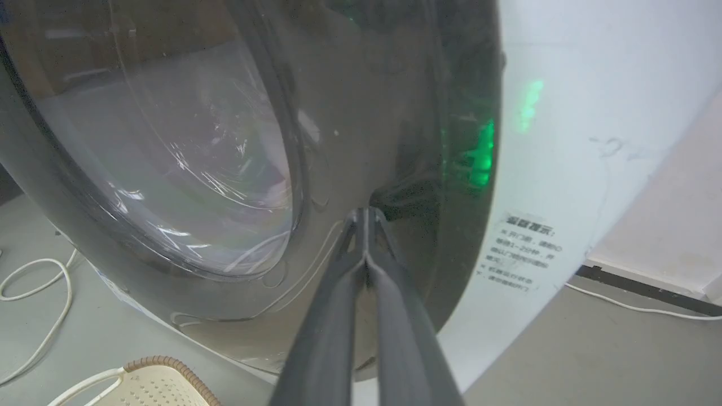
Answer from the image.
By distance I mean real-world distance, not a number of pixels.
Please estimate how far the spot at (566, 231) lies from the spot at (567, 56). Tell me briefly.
roughly 7.7 cm
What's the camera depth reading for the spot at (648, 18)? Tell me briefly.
8.1 cm from the camera.
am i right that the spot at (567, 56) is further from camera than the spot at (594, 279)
no
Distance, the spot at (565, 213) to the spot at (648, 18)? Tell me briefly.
Looks like 7.7 cm.
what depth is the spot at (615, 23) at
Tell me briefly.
Somewhere near 8.5 cm.
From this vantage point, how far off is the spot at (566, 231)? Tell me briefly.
Approximately 12.7 cm.
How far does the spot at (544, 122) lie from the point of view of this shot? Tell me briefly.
10.8 cm from the camera.
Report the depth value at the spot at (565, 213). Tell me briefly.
Approximately 12.3 cm.
